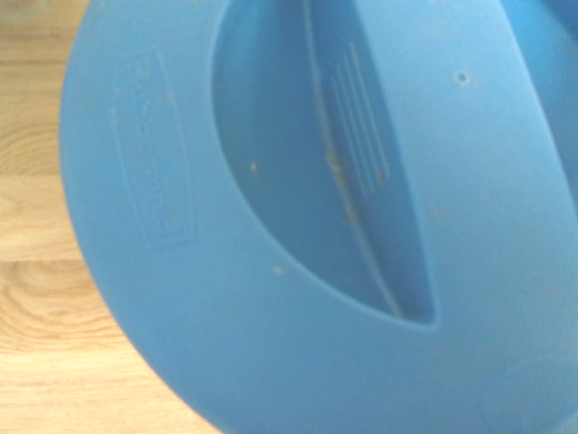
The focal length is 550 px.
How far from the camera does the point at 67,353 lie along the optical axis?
27.1 cm

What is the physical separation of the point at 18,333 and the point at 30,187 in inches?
2.82

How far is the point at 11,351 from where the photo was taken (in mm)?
268

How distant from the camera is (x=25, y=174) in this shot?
0.276 metres

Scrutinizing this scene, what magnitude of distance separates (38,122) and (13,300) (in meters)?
0.090

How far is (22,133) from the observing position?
279 millimetres

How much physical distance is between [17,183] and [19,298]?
0.188 ft

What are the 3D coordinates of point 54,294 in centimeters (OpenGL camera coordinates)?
(-11.7, -4.1, -27.4)

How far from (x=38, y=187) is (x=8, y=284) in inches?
1.95

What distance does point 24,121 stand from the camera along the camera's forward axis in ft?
0.918

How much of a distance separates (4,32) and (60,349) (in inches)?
6.50

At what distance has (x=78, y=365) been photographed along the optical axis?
0.271 meters

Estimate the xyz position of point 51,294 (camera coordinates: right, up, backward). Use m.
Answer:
(-0.118, -0.041, -0.274)

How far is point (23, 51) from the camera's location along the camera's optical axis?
28.5 cm

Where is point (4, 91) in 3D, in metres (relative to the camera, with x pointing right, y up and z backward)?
(-0.145, 0.061, -0.281)

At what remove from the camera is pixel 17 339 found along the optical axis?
26.9 centimetres

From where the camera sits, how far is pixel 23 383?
266 mm
